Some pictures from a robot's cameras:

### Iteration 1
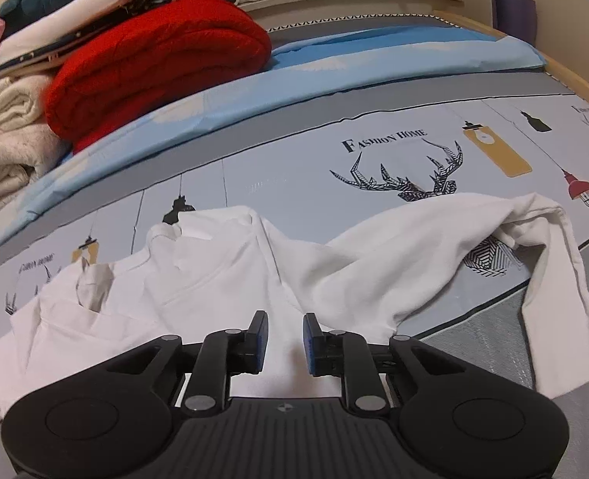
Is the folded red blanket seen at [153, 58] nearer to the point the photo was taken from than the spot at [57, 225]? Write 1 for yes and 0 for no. 0
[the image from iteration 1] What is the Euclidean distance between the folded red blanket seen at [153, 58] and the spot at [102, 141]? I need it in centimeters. 22.2
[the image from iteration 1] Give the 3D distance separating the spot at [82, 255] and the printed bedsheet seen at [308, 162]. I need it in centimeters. 35.1

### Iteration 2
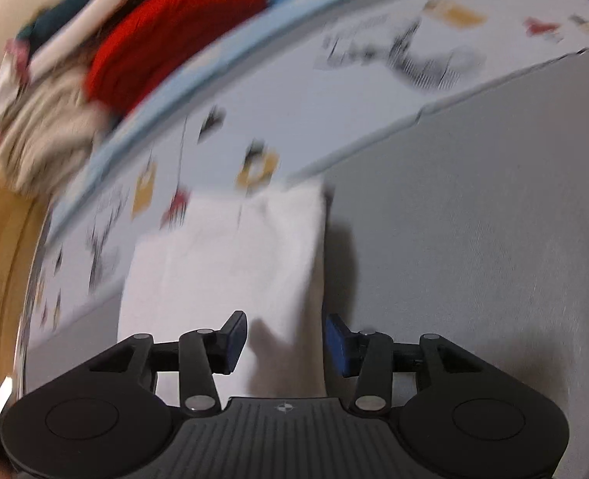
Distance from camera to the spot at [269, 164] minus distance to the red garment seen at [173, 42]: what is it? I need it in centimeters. -26.5
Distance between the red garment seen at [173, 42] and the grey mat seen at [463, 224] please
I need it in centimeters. 79.6
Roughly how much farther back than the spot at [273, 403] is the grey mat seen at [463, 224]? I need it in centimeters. 13.9
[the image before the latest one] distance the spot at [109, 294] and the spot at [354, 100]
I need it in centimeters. 45.8
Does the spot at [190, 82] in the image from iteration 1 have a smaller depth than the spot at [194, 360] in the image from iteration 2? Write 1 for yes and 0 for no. 0
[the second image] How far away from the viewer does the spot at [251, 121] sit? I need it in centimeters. 39.5
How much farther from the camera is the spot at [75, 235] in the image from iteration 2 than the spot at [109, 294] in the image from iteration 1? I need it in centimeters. 35.1
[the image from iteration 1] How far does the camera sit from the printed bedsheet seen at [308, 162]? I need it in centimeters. 36.0
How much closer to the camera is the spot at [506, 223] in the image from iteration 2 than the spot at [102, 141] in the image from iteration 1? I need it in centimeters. 35.0
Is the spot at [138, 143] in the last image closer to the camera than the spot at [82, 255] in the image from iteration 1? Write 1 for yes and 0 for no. 0
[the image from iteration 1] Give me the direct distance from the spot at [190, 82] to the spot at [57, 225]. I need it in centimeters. 42.1
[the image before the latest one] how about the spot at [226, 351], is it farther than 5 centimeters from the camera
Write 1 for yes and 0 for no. 1
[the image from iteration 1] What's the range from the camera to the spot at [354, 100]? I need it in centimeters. 44.7
